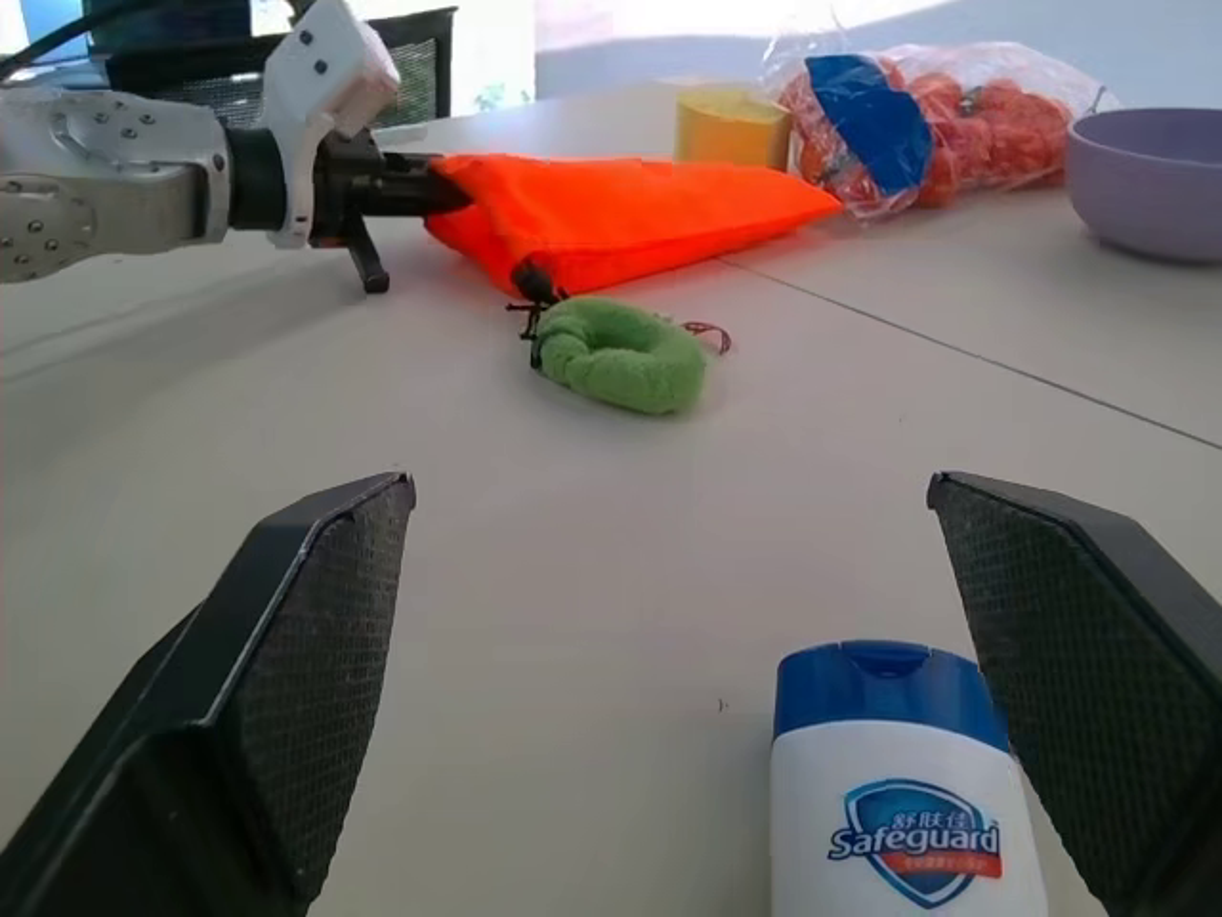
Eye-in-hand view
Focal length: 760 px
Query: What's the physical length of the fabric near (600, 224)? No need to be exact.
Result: Looks like 19 centimeters.
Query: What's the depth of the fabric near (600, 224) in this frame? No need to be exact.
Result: Around 37 centimeters.
